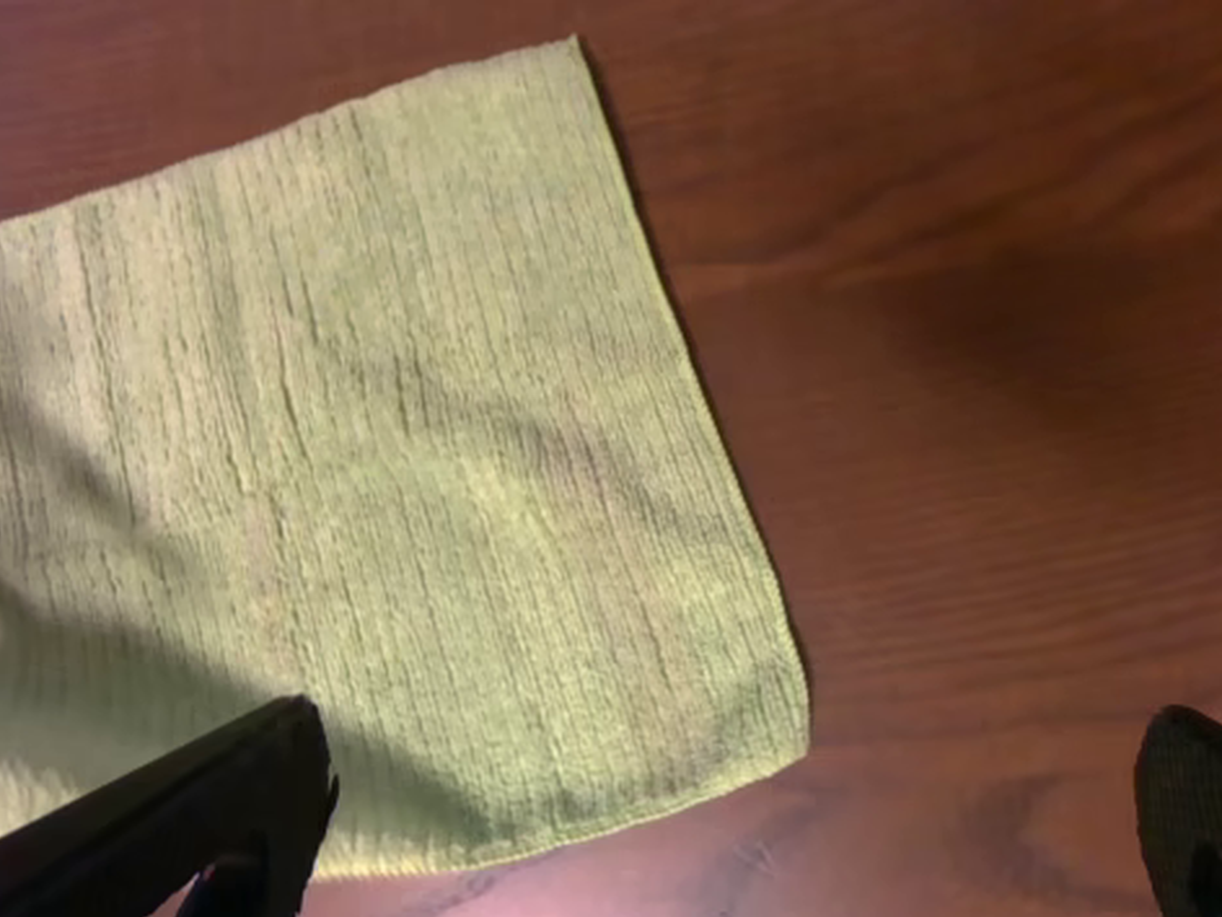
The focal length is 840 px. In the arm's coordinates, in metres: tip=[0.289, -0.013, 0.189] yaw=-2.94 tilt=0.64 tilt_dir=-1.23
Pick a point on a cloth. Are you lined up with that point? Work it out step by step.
Cloth: pixel (332, 467)
Where the gripper would land if lowered straight down: (787, 682)
Offset right in the image: about -0.171 m
Offset up in the image: about 0.077 m
Image right, in the arm's axes = (cos(yaw), sin(yaw)) = (cos(-2.94), sin(-2.94)) = (-0.980, -0.200)
Image up, in the arm's axes = (-sin(yaw), cos(yaw)) = (0.200, -0.980)
Move = offset right * image right + offset up * image up = -0.171 * (-0.980, -0.200) + 0.077 * (0.200, -0.980) = (0.183, -0.041) m
Target = tip + move = (0.289, -0.013) + (0.183, -0.041) = (0.472, -0.054) m
Distance to move = sqrt(0.183^2 + (-0.041)^2) = 0.188 m
Lined up (within 0.02 m)? 0.188 >= 0.02, so no
